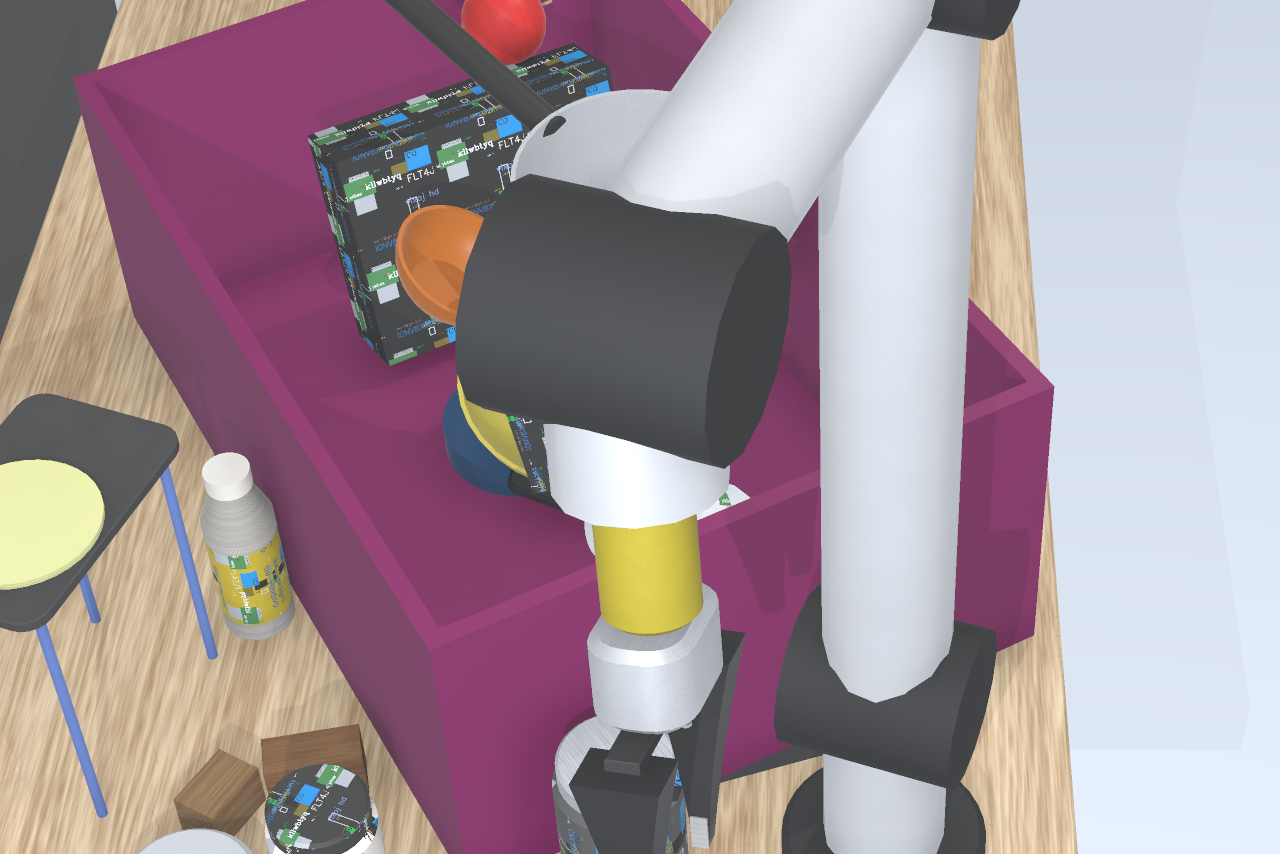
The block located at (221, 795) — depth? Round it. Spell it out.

five feet

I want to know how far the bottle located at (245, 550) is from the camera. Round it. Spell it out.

five feet

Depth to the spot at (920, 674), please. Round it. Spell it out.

four feet

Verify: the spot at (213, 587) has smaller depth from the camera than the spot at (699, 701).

no

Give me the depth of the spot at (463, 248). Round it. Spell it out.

six feet

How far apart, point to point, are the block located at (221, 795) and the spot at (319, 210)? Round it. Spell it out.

two feet

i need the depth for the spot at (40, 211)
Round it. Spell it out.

eight feet

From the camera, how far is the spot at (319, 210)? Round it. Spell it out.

six feet

